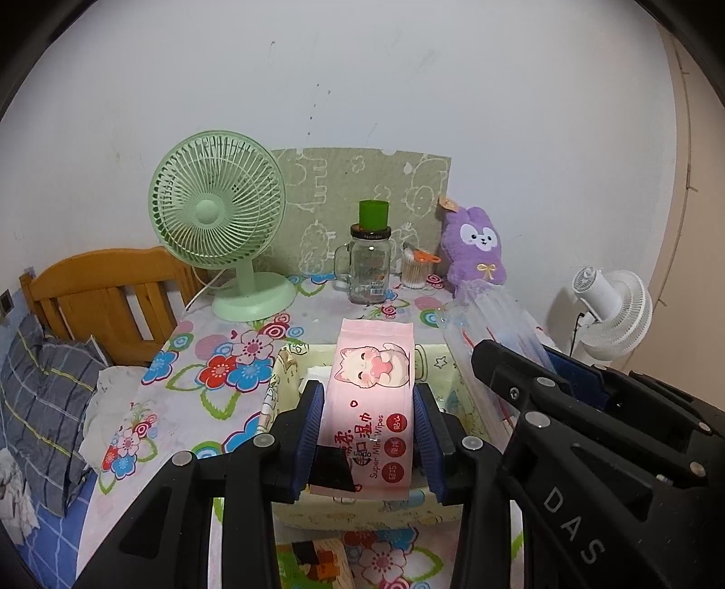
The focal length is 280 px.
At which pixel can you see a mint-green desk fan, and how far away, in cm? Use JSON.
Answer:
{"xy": [218, 213], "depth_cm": 31.8}

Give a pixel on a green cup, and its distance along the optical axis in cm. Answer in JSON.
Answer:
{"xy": [374, 216], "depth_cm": 44.7}

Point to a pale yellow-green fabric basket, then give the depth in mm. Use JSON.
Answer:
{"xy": [290, 363], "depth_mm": 259}

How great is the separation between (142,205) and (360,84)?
56.1 centimetres

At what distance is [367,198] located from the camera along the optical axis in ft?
1.815

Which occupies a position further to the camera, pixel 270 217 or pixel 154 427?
pixel 270 217

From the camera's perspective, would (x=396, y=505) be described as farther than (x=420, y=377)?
No

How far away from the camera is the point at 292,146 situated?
1.550 feet

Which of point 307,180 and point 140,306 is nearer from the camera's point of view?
point 307,180

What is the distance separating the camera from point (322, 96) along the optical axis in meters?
0.419

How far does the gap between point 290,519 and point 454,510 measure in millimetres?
126

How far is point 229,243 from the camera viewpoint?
0.356 meters

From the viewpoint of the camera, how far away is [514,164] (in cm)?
52.4

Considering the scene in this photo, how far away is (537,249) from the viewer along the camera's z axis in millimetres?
655

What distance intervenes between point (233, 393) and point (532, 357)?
1.121ft

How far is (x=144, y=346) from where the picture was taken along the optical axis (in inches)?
25.33

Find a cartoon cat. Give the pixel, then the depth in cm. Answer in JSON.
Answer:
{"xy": [371, 365], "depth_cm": 12.9}

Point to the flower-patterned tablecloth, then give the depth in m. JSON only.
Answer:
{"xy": [218, 363], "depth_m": 0.372}

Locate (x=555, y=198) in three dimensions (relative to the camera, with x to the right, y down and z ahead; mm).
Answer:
(511, -318, 574)

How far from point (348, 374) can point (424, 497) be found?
10.0 cm

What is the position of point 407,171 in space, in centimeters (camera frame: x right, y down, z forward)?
(8.8, -30.6, 52.8)

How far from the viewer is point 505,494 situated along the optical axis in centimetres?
5.0
